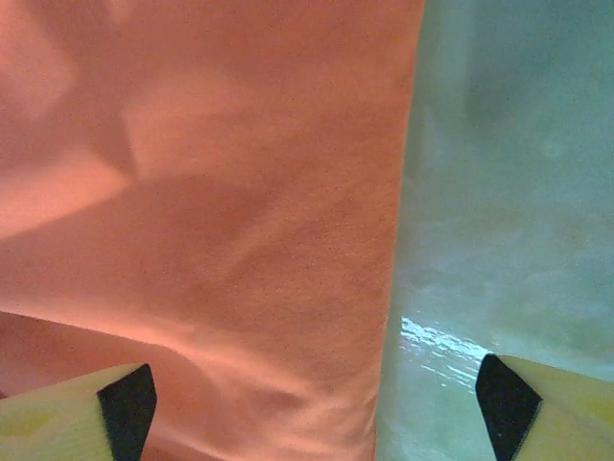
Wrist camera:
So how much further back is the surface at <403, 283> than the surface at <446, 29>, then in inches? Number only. 0.9
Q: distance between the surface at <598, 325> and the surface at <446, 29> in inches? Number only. 3.3
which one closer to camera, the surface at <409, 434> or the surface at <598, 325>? surface at <598, 325>
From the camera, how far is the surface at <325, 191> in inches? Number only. 4.4
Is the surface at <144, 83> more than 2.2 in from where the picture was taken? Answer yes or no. Yes.
